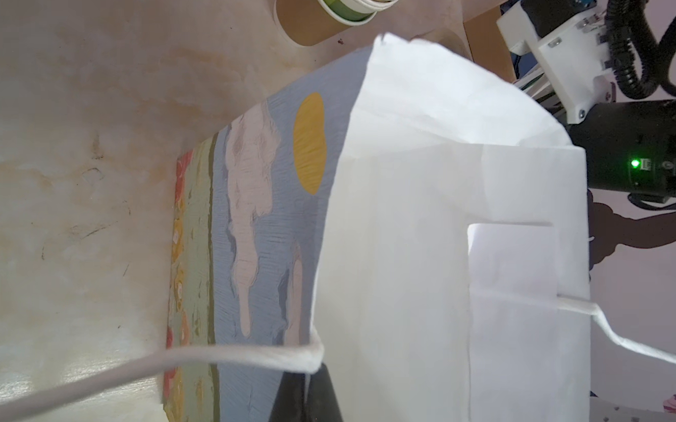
farther from camera (pixel (1, 361) vs pixel (116, 358)) = pixel (116, 358)
sensor-to-pixel (674, 398) distance = 679 millimetres
distance from camera to pixel (154, 325) = 292 millimetres
pixel (210, 204) depth (from camera) = 188 millimetres
pixel (275, 298) z-depth = 110 millimetres
pixel (1, 361) distance from pixel (275, 298) = 266 millimetres
pixel (149, 260) depth = 289 millimetres
Euclidean distance pixel (116, 358) to pixel (149, 260) = 79 millimetres
